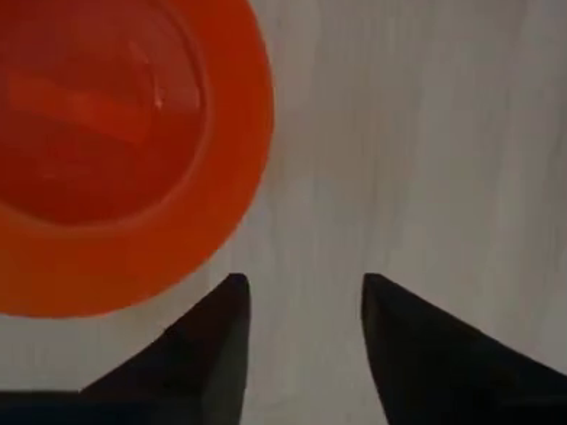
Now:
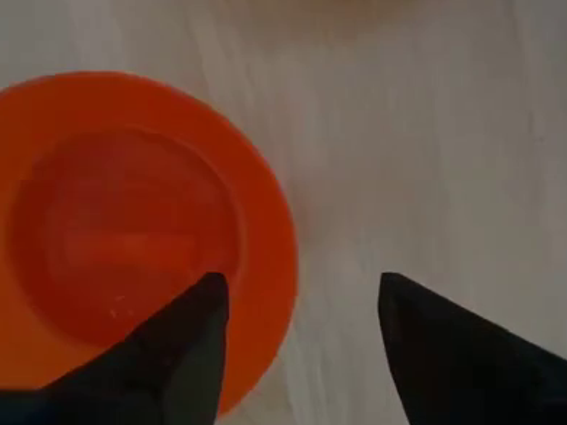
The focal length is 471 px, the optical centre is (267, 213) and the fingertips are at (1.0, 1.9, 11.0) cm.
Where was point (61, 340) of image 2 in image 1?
out of view
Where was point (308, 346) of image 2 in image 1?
[239, 262]
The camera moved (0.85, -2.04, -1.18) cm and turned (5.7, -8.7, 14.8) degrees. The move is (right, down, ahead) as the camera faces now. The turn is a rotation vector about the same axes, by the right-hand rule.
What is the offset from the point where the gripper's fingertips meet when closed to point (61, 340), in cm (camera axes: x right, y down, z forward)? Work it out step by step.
Same point in image 1: out of view, so can't triangulate
Depth: about 18.5 cm
Right of the camera = (x - centre x) * depth / focal length = (61 - 267) * 18.5 / 471 = -8.1 cm
Down from the camera = (y - centre y) * depth / focal length = (340 - 213) * 18.5 / 471 = 5.0 cm
Offset = (right, down, depth) - fingertips = (-8.1, 5.0, 18.5) - (1.0, 1.9, 11.0) = (-9.1, 3.1, 7.5) cm
Between the fingers? no
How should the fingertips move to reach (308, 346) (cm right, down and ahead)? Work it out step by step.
Same point in image 1: (239, 262)
Lens distortion: small
With the camera's turn undone = (239, 262) rotated by (-5.7, 8.7, -14.8) degrees = (330, 306)
Shift in y = 306 - 346 = -40 px
Pixels from centre = 306 - 213 = 93 px
Depth = (focal length * move down - pixels from centre * move ahead) / shift = (471 * (-2.04) - 93 * (-1.18)) / (-40) = (-960.84 - (-109.74)) / (-40) = -851.1 / (-40) = 21.3 cm
Right of the camera = (x - centre x) * depth / focal length = (308 - 267) * 21.3 / 471 = 1.9 cm
Down from the camera = (y - centre y) * depth / focal length = (346 - 213) * 21.3 / 471 = 6.0 cm
Offset = (right, down, depth) - fingertips = (1.9, 6.0, 21.3) - (1.0, 1.9, 11.0) = (0.9, 4.1, 10.3) cm
Between the fingers? no
